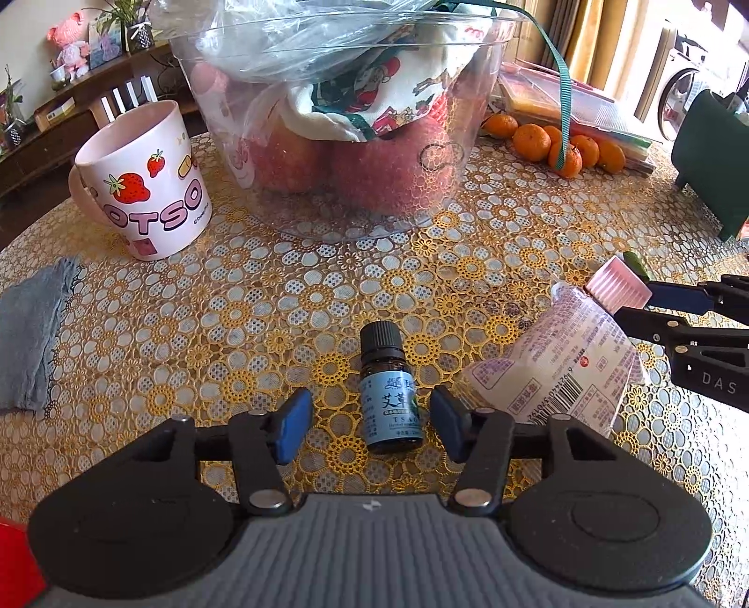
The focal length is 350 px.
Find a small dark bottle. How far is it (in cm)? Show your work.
Position in the image: (386, 385)
Endpoints: (360, 391), (414, 382)
Size in the image = sqrt((414 - 360)^2 + (391 - 382)^2) = 55 px
Physical size ≈ 2.4 cm
Distance from the camera = focal length * physical size / size in the image = 350 * 2.4 / 55 = 15.3 cm
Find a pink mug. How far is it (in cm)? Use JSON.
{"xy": [141, 176], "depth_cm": 16.8}
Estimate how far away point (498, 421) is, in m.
0.10
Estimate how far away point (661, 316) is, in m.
0.14
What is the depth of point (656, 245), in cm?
23.5
